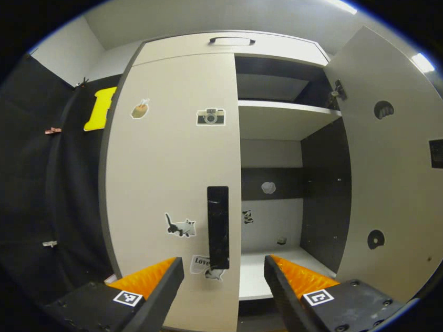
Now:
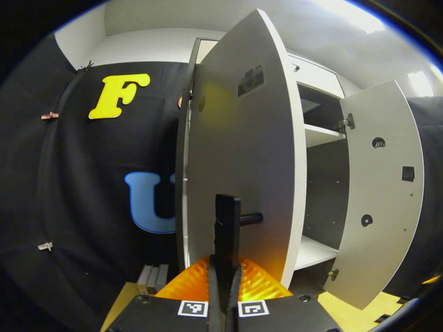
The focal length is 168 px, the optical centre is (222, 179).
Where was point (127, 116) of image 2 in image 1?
hidden
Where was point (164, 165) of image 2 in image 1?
hidden
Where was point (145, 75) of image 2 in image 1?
hidden
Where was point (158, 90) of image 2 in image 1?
hidden
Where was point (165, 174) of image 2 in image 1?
hidden
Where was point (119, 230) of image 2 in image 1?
hidden
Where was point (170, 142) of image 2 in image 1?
hidden
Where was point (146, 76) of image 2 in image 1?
hidden
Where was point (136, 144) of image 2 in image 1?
hidden
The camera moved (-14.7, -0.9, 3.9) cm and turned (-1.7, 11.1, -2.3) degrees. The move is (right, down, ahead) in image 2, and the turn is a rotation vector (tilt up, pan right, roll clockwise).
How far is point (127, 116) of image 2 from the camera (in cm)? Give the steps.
In image 1: hidden, so can't triangulate
Depth ≈ 50.2 cm
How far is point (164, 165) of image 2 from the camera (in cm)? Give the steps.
In image 1: hidden, so can't triangulate
Depth ≈ 53.1 cm
